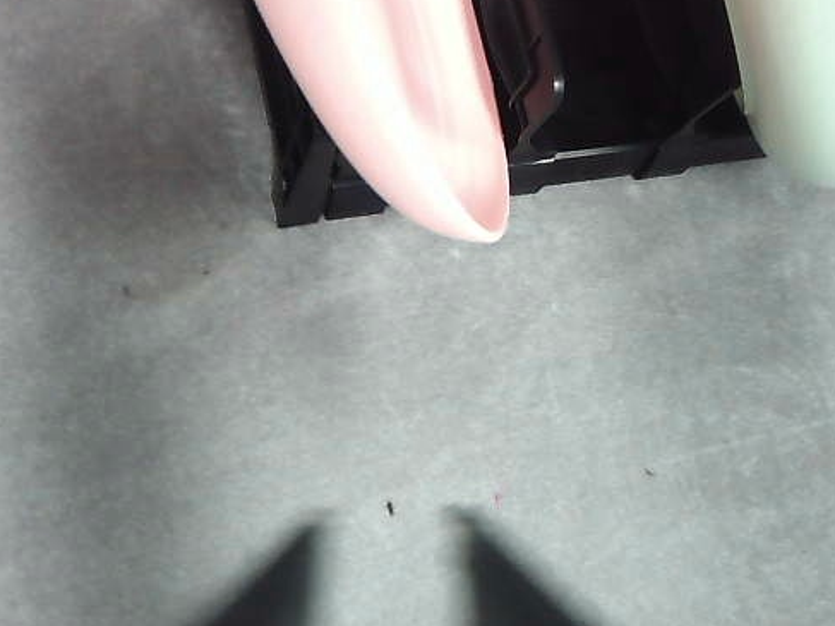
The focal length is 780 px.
how much do we shift the wrist sideways to center the fingers on the pink plate @ column 379, row 69
Answer in a sentence.
Laterally, the pink plate @ column 379, row 69 lies away from the gripper tips by 0.4 centimeters to the left.
In gripper-forward terms, how far away is the pink plate @ column 379, row 69 from the tips? Answer in a sentence.
Moving straight along its axis, the tool tip reaches the level of the pink plate @ column 379, row 69 after 6.6 centimeters.
